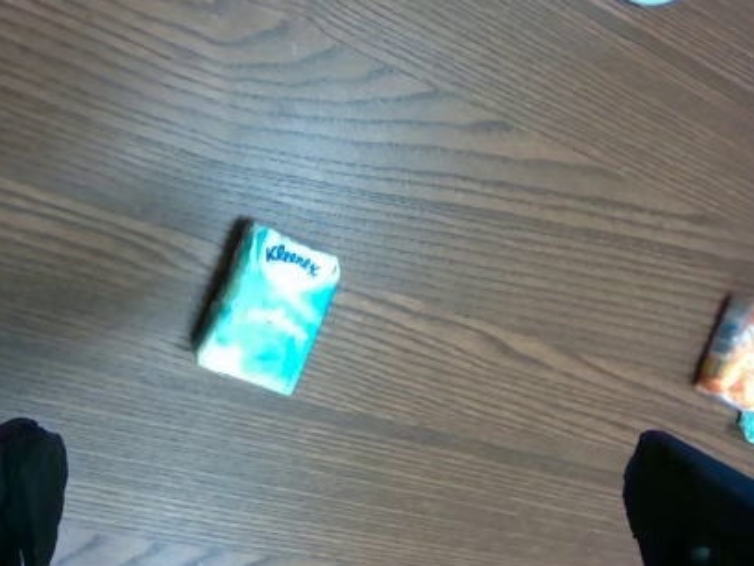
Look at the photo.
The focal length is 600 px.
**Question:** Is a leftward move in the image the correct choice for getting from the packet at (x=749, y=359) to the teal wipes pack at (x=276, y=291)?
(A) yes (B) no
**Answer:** A

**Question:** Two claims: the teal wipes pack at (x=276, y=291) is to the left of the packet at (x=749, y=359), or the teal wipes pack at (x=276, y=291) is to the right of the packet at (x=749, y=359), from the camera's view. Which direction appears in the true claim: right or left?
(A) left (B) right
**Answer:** A

